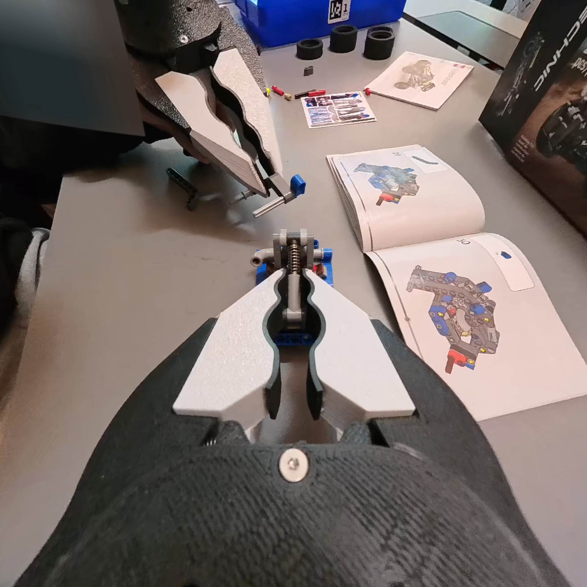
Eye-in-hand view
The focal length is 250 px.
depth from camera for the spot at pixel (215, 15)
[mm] The depth is 173mm.
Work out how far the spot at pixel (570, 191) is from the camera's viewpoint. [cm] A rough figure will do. The depth is 21cm.
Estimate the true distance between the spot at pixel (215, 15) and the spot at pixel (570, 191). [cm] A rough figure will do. The distance is about 31cm.
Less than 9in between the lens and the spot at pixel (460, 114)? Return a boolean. False
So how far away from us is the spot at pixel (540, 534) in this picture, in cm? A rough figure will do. It's about 12cm away.
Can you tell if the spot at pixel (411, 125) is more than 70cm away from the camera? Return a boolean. False
